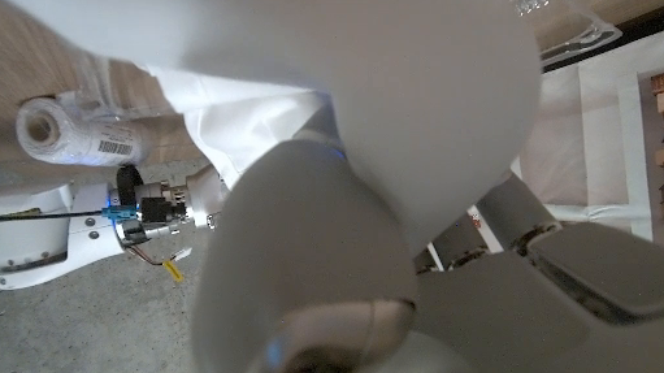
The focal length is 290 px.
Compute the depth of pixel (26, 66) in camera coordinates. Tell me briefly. 8.0 inches, roughly.
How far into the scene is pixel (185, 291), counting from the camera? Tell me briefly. Around 29.1 inches.
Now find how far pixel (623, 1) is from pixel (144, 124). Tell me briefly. Around 20.0 inches.
